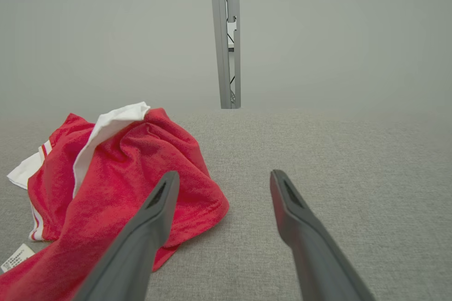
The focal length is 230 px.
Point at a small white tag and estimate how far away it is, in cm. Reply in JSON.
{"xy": [24, 253], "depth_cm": 19.4}
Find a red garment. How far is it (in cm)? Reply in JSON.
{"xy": [153, 148], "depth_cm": 17.2}
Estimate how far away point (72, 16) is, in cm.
64.0
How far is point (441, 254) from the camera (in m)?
0.17
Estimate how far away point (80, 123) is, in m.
0.31
